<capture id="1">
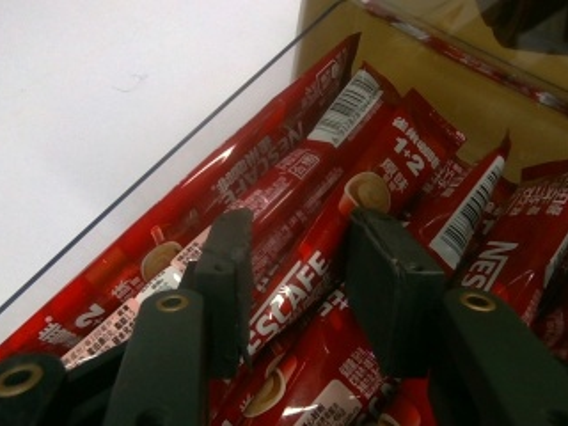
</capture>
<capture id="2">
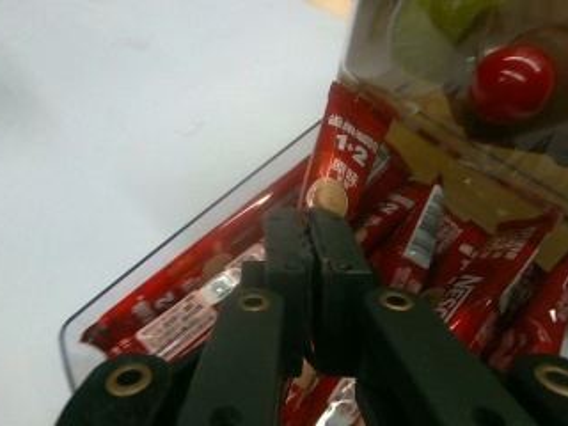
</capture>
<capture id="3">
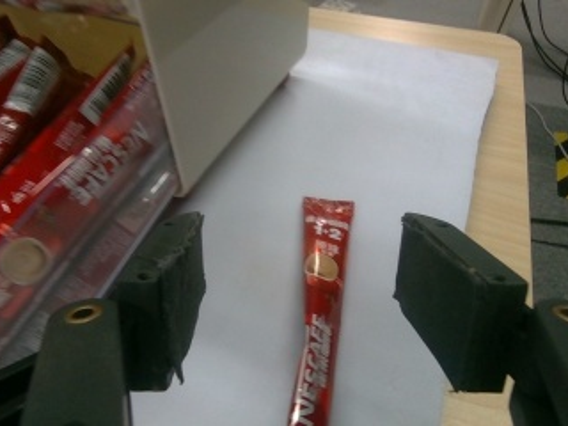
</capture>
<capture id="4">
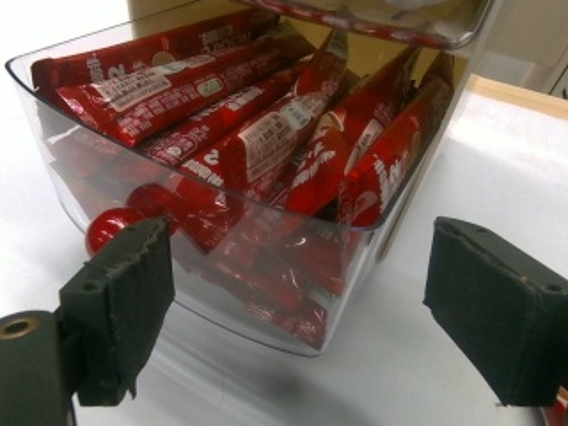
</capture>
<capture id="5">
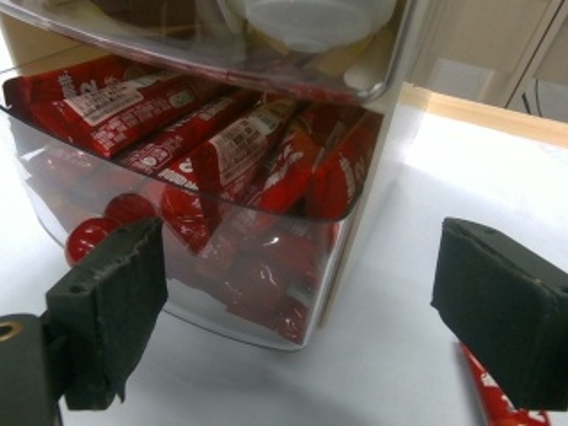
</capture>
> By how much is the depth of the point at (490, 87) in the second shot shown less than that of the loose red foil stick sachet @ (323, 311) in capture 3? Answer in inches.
2.4 inches
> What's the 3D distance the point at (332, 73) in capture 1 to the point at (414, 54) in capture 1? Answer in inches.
1.0 inches
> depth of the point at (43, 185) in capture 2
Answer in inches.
9.1 inches
